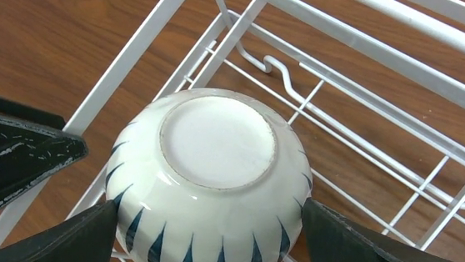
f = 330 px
if the gripper shifts left, is it moving away from the dish rack at x=342, y=32? Write 1 for yes and 0 for no. -> 1
Would the fingertips undershoot the level of the dish rack at x=342, y=32 were the gripper moved 4 cm forward along its axis? Write 1 for yes and 0 for no. -> 1
Which side is the white bowl at x=208, y=176 on compared to the dish rack at x=342, y=32 in the image, right or left? -> left
